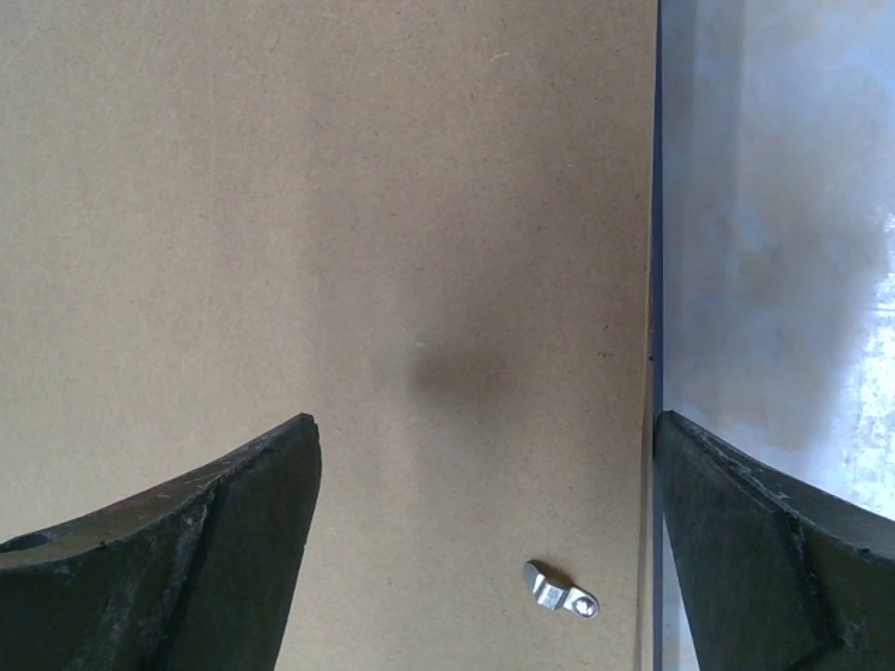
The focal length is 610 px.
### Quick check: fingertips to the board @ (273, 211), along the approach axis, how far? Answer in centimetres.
7.3 centimetres

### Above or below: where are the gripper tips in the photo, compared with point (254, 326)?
below

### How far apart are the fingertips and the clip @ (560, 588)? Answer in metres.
0.057 metres

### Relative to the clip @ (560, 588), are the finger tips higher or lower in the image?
higher

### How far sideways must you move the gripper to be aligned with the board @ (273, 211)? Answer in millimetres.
left by 67 millimetres

